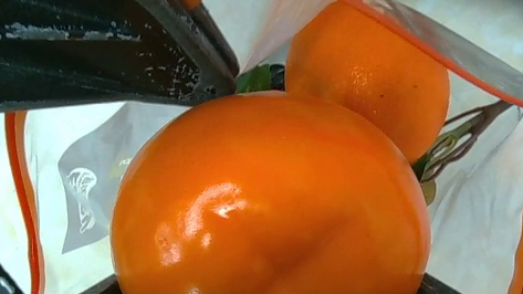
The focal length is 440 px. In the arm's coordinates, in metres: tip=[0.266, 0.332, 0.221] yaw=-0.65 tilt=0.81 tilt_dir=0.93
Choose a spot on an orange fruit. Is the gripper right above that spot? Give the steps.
Orange fruit: pixel (271, 228)
Spot straight below the gripper: (276, 263)
Gap right in the picture ≈ 0.000 m
Gap up in the picture ≈ 0.018 m
Picture right, in the arm's axes = (cos(yaw), sin(yaw)) = (cos(-0.65), sin(-0.65)) = (0.796, -0.605)
Picture up, in the arm's axes = (-sin(yaw), cos(yaw)) = (0.605, 0.796)
Move = gap right × picture right + gap up × picture up = 0.000 × (0.796, -0.605) + 0.018 × (0.605, 0.796) = (0.011, 0.014) m
Goal = tip + move = (0.266, 0.332) + (0.011, 0.014) = (0.277, 0.346) m
Length of the move = √(0.011² + 0.014²) = 0.018 m
Lined up (within 0.02 m)? 0.018 < 0.02, so yes
